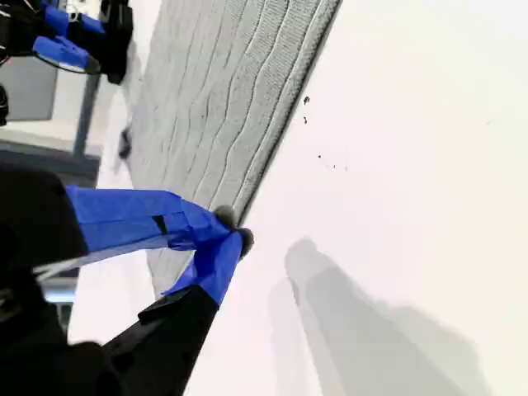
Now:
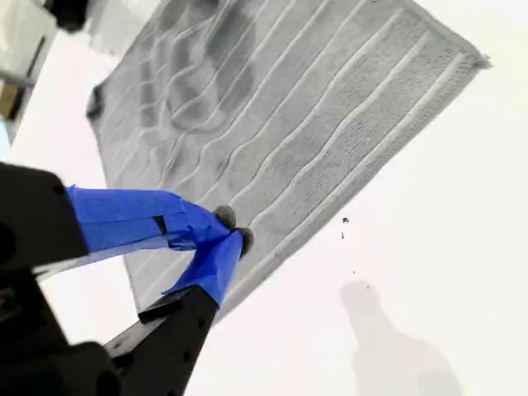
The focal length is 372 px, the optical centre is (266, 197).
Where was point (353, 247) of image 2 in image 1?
[316, 128]
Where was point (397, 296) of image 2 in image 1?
[366, 160]
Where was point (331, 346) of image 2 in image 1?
[307, 260]
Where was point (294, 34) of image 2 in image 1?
out of view
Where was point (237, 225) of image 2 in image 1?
[218, 168]
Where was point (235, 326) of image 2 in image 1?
hidden
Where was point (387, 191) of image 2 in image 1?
[341, 41]
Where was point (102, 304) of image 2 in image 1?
[137, 305]
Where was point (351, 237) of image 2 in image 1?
[312, 117]
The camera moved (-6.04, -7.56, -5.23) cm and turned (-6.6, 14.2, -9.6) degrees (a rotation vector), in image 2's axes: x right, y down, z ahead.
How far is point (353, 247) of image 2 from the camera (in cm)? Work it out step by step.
In image 1: (316, 128)
Lens distortion: small
With the camera's turn undone = (316, 128) rotated by (6.6, -14.2, 9.6) degrees = (239, 85)
Parallax in y = 85 - 247 = -162 px
Pixels from centre = 85 - 197 = -112 px
Depth = (focal length × move down - pixels from centre × move ahead) / parallax = (372 × (-7.56) - (-112) × (-5.23)) / (-162) = (-2812.32 - 585.76) / (-162) = -3398.08 / (-162) = 21.0 cm
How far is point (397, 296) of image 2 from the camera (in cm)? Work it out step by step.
In image 1: (366, 160)
Lens distortion: small
With the camera's turn undone = (366, 160) rotated by (6.6, -14.2, 9.6) degrees = (281, 128)
Parallax in y = 128 - 296 = -168 px
Pixels from centre = 128 - 197 = -69 px
Depth = (focal length × move down - pixels from centre × move ahead) / parallax = (372 × (-7.56) - (-69) × (-5.23)) / (-168) = (-2812.32 - 360.87) / (-168) = -3173.19 / (-168) = 18.9 cm
